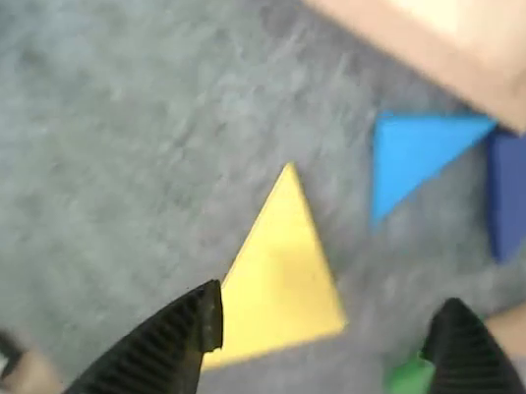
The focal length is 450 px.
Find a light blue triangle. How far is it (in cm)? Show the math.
Location: (414, 152)
Endpoints: (387, 113), (434, 173)
Size in pixels = √((434 − 387)² + (173 − 113)²) = 76 px
Physical size ≈ 2.5 cm
Depth = focal length × physical size ÷ size in pixels = 450 × 2.5 ÷ 76 = 14.8 cm
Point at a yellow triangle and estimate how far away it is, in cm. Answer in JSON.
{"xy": [275, 276], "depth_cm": 16.8}
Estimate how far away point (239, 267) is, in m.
0.17
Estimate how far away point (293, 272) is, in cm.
16.8
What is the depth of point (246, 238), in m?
0.16
